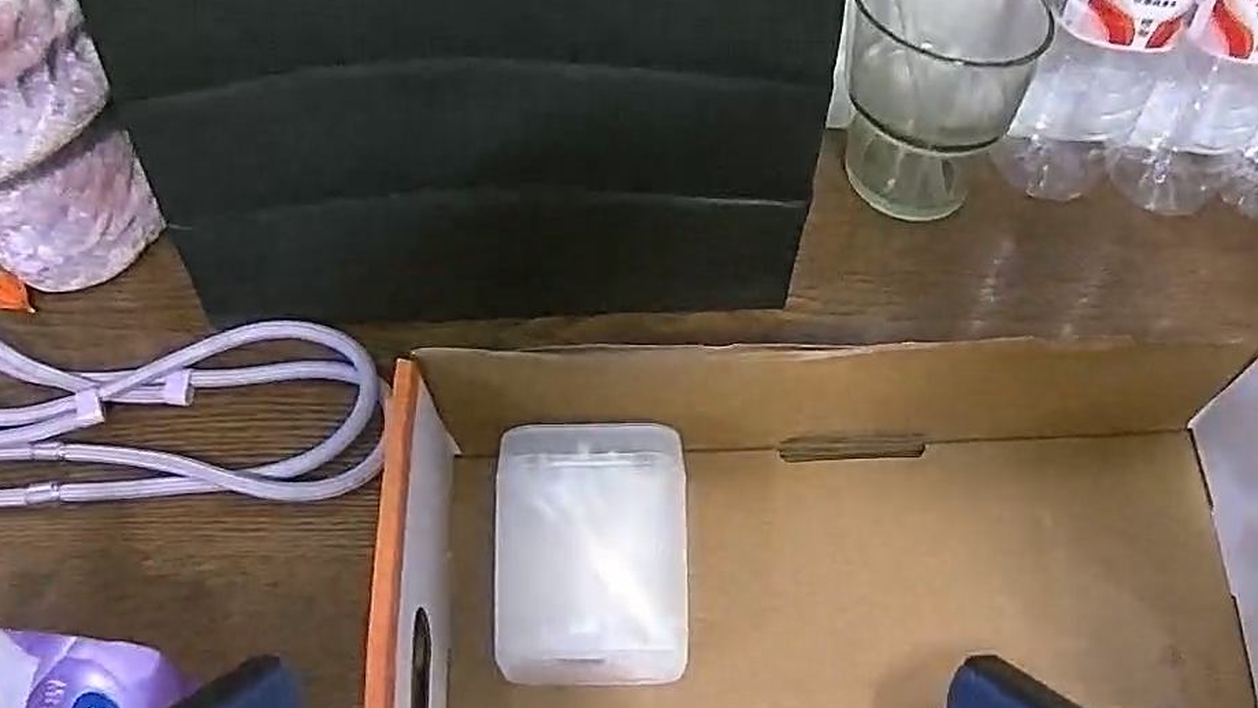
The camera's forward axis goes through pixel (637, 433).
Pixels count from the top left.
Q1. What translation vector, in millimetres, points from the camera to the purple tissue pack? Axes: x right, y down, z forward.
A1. (-182, 86, 274)

